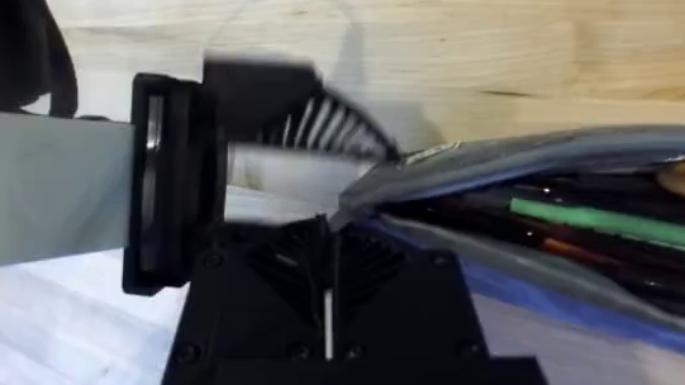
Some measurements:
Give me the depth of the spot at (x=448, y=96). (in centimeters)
The distance from the camera to the spot at (x=448, y=96) comes out to 31.5cm.
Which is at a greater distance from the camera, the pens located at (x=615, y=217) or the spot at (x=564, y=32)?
Between the pens located at (x=615, y=217) and the spot at (x=564, y=32), the greater distance from the camera belongs to the spot at (x=564, y=32).
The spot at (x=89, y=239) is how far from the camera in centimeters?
Looking through the camera, the spot at (x=89, y=239) is about 19.3cm away.
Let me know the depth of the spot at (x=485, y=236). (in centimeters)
The z-distance from the camera to the spot at (x=485, y=236) is 26.2cm.
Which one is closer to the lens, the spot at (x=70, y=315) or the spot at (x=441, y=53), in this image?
Between the spot at (x=70, y=315) and the spot at (x=441, y=53), the one closer to the camera is the spot at (x=441, y=53).
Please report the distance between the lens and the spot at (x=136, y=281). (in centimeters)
The range from the camera to the spot at (x=136, y=281) is 21.1cm.
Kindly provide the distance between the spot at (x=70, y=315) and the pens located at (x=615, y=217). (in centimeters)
In the real scene, the spot at (x=70, y=315) and the pens located at (x=615, y=217) are separated by 49.2cm, point to point.
